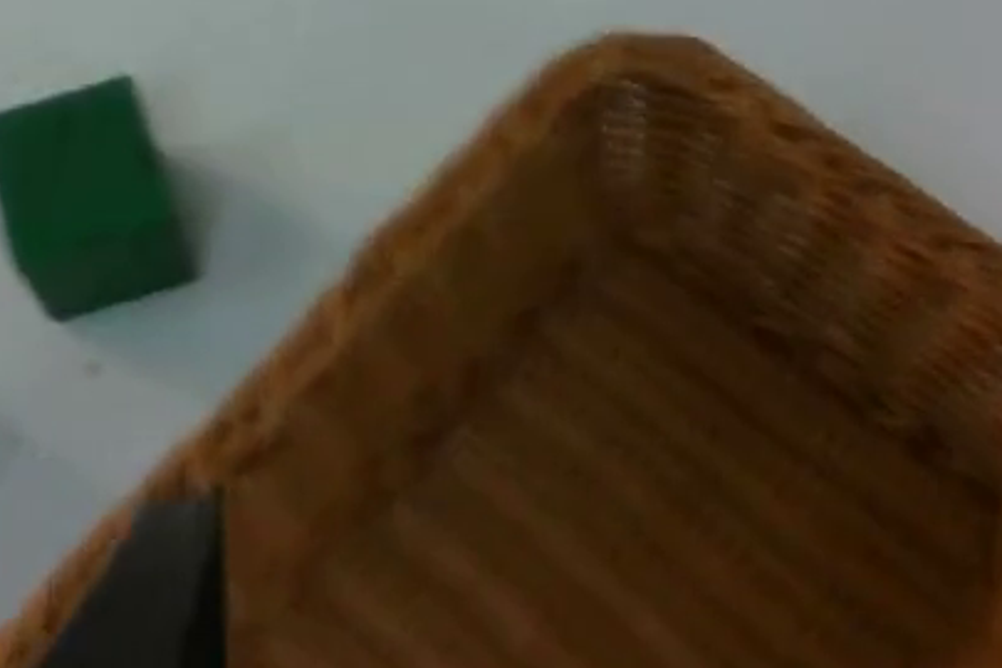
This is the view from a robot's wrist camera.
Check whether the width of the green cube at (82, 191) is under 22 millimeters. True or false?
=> false
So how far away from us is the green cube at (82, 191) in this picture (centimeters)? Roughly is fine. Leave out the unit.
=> 43
